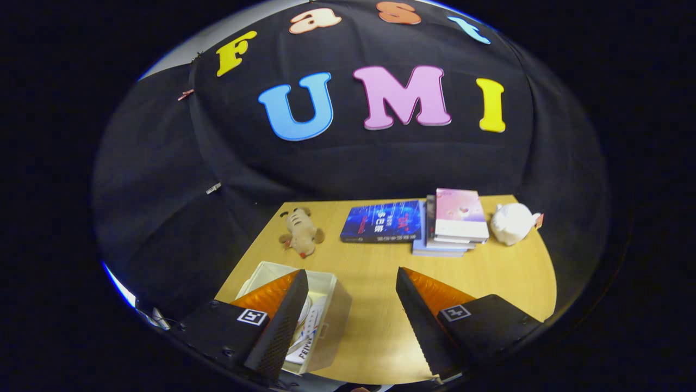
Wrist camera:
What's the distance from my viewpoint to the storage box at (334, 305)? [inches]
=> 11.2 inches
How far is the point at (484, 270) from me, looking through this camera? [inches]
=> 14.3 inches
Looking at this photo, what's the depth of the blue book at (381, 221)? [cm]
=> 58.0 centimetres
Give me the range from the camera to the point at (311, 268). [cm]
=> 52.7 centimetres
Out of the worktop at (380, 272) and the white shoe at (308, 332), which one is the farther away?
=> The worktop
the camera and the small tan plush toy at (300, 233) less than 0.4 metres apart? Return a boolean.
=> False
